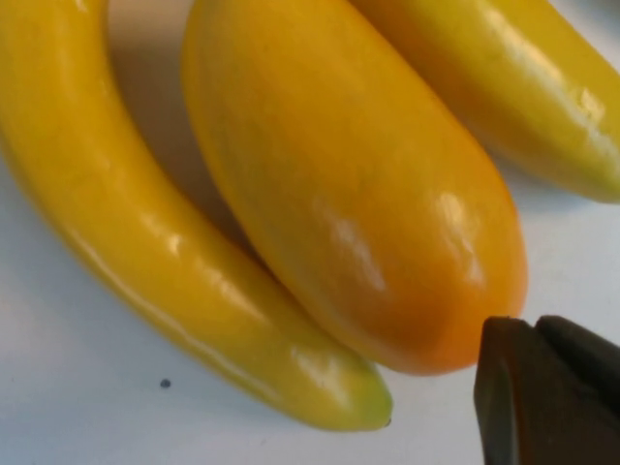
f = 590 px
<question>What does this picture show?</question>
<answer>A close-up of a rounded orange-yellow fruit lying between two yellow banana-like fruits on a pale surface, with dark gripper fingers at the lower right.</answer>
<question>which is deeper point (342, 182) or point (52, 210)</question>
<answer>point (52, 210)</answer>
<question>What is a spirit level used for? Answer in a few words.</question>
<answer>Checking whether a surface is level</answer>
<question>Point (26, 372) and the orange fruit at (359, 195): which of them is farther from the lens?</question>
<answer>point (26, 372)</answer>
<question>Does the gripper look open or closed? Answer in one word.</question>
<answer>Closed</answer>
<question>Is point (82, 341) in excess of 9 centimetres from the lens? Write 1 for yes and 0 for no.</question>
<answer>1</answer>
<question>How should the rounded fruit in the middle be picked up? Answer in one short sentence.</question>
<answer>Grip it gently around its sides, because its smooth, shiny skin could slip.</answer>
